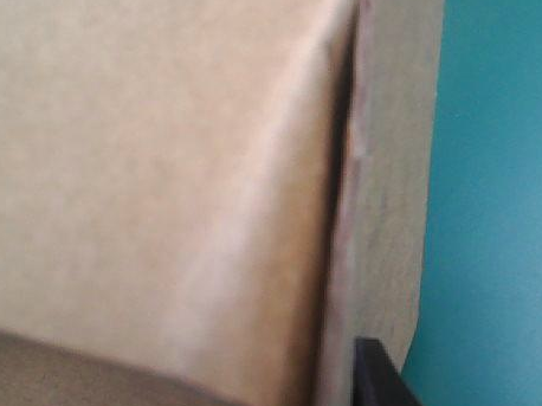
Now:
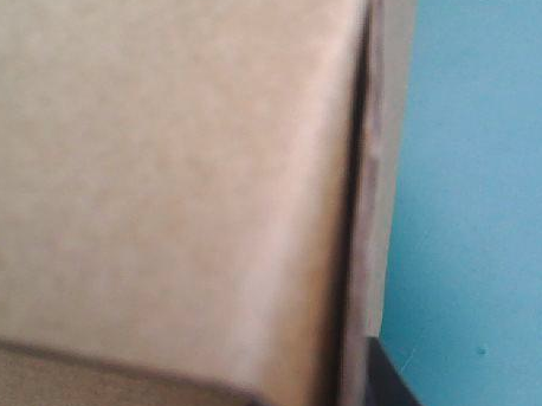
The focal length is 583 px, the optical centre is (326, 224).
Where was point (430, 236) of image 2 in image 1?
out of view
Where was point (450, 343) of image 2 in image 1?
out of view
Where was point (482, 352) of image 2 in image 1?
out of view
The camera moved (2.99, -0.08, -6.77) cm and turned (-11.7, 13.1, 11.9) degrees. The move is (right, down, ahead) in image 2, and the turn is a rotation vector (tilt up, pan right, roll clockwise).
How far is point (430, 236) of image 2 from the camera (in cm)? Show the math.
Match in image 1: out of view, so can't triangulate
Depth ≈ 30.9 cm
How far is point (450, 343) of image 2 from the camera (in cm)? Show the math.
Match in image 1: out of view, so can't triangulate
Depth ≈ 30.2 cm
